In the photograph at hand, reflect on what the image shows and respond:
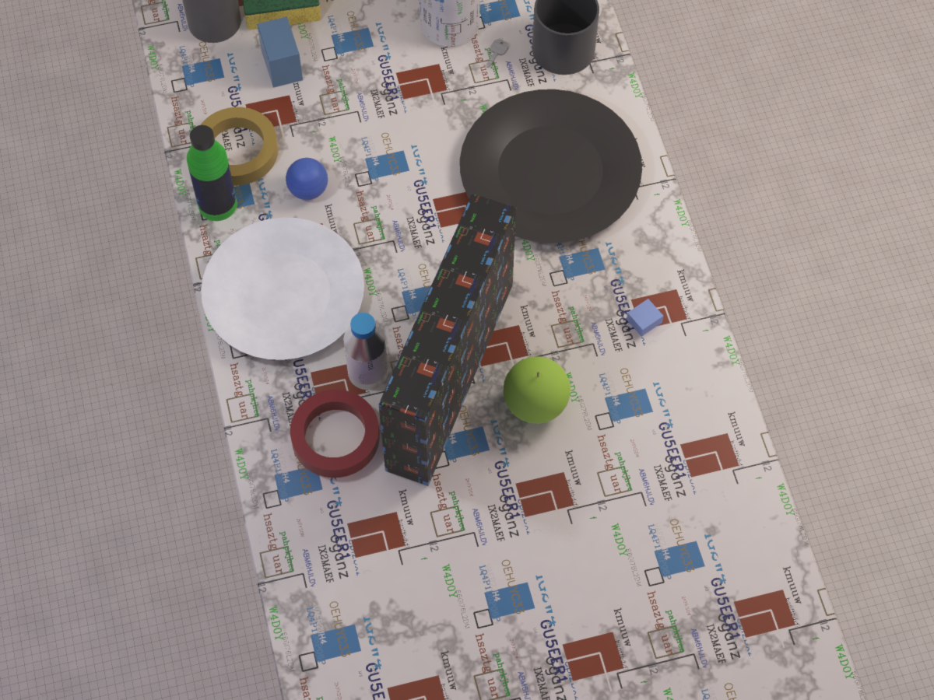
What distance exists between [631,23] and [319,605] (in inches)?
62.58

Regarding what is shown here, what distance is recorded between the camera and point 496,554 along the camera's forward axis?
2.19 metres

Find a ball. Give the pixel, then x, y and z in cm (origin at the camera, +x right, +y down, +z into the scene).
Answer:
[307,178], at (-20.9, -22.4, 236.9)

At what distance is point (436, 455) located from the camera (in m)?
2.21

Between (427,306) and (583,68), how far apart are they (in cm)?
55.4

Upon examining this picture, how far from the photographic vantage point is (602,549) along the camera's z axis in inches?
86.19

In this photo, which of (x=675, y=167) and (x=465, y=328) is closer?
(x=465, y=328)

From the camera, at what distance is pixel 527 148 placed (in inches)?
96.37

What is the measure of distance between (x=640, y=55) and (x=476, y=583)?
145.8 centimetres

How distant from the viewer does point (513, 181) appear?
7.951 feet

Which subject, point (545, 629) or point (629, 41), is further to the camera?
point (629, 41)

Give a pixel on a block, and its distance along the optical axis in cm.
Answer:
(644,317), 231.3 cm

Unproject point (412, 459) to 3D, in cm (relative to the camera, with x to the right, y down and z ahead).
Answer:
(-6.5, 13.1, 216.9)

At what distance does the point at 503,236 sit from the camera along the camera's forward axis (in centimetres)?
216.6

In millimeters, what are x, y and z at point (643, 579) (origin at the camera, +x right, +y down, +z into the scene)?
(211, 275, 2172)

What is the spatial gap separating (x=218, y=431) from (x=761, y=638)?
3.793 feet

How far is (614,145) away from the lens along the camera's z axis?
2441 mm

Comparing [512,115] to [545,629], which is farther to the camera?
[512,115]

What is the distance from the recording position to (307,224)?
2.38 metres
